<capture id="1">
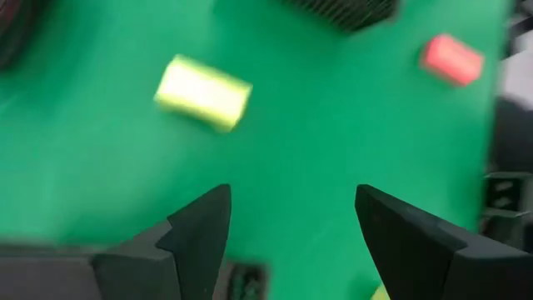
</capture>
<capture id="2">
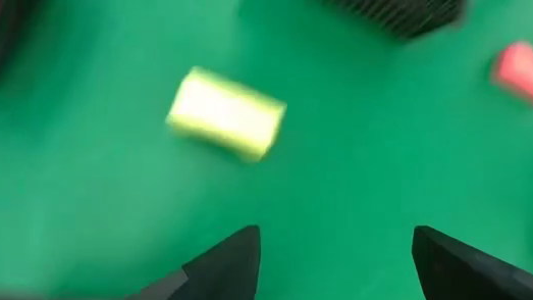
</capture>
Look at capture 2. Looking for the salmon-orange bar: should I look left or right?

Right.

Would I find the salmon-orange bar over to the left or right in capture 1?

Right.

